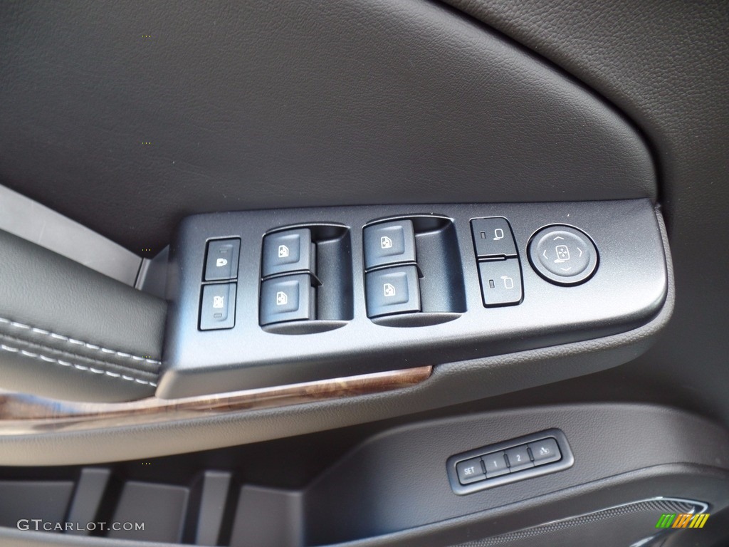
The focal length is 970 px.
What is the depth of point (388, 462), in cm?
54.0
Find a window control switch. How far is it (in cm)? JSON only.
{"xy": [392, 291], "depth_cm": 44.6}
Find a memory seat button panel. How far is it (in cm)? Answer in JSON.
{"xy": [509, 461], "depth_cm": 52.8}
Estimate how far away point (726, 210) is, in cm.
42.4
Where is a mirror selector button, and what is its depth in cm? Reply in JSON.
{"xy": [563, 255], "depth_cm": 44.7}
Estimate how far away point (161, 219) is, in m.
0.487
